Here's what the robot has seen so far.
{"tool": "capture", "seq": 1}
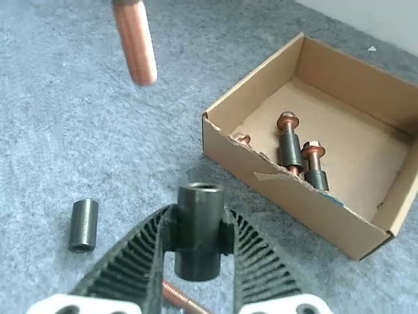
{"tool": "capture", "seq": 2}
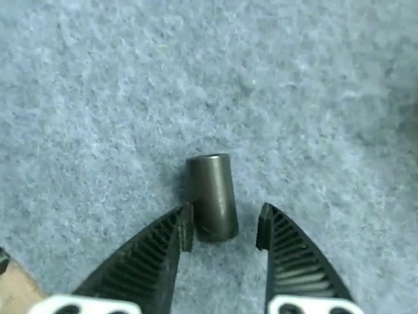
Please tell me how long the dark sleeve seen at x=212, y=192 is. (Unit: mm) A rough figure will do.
about 34 mm
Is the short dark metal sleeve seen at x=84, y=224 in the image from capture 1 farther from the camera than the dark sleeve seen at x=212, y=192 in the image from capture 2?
yes
